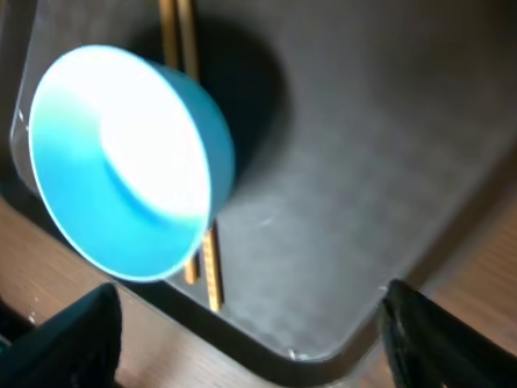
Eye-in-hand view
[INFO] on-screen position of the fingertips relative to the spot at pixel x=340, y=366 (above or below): Above
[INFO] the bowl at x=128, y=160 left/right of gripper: Left
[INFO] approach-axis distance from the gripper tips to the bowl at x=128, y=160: 15.0 centimeters
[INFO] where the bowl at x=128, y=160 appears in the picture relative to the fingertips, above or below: Above
